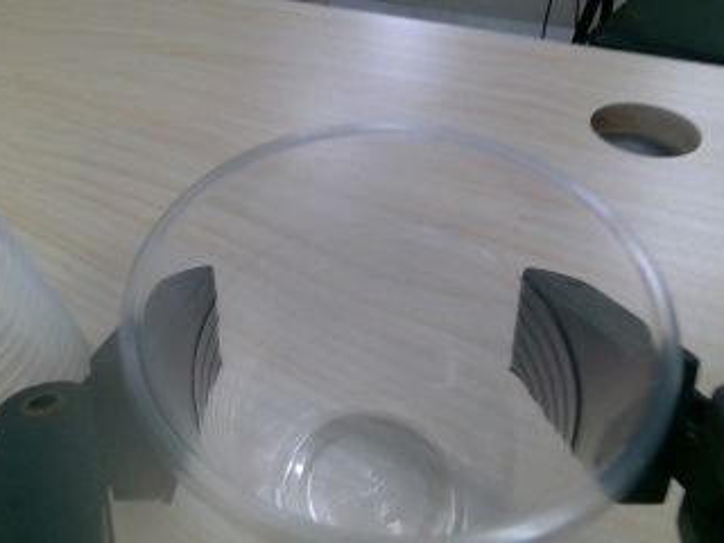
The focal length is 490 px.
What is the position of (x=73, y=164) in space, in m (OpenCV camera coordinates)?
(-0.150, -0.056, 0.243)

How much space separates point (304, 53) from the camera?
1.062 feet

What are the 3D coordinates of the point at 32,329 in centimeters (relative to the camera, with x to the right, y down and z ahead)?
(-9.3, 1.6, 13.1)

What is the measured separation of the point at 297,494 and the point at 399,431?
0.033 m

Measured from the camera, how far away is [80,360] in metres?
0.155

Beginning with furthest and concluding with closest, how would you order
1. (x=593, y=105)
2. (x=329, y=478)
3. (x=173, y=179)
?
(x=593, y=105) > (x=173, y=179) > (x=329, y=478)

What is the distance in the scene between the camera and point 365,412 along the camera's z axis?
0.143 m

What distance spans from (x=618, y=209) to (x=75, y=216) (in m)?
0.239

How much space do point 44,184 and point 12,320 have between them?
5.43 inches

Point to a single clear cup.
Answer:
[354,476]

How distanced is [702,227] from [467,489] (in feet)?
0.524

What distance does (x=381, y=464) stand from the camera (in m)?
0.126

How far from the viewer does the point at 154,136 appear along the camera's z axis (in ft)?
0.849

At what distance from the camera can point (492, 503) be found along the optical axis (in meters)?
0.113

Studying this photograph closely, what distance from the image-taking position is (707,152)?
9.56 inches

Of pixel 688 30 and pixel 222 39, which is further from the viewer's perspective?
pixel 688 30

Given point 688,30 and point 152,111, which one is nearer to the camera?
point 152,111

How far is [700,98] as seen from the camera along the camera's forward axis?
0.277m
